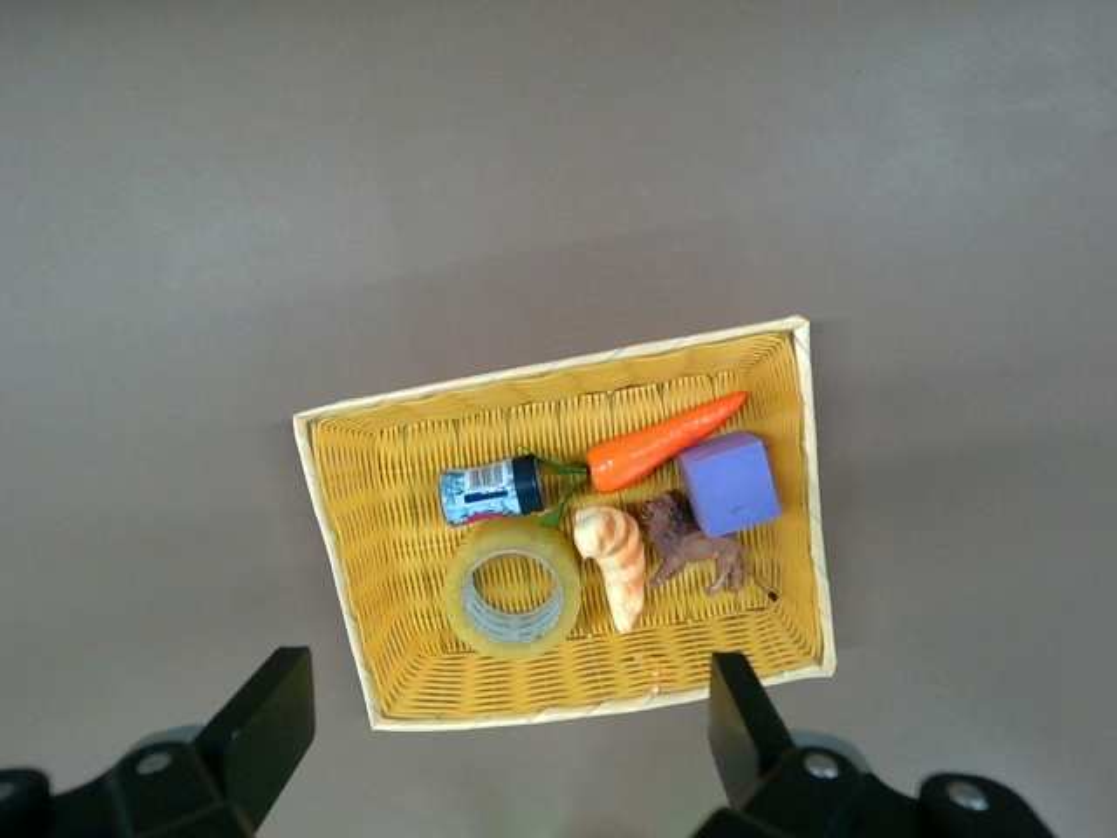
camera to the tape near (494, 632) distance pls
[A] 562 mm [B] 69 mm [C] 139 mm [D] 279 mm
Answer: [A] 562 mm
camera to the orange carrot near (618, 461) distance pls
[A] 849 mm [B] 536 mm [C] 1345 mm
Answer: [B] 536 mm
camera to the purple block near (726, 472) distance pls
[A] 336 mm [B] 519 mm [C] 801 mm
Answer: [B] 519 mm
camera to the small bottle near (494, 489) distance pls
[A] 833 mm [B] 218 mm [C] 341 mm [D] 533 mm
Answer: [D] 533 mm
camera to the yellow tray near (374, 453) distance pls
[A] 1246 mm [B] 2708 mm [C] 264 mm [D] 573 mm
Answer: [D] 573 mm
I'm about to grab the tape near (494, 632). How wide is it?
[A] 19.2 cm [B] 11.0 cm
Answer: [B] 11.0 cm
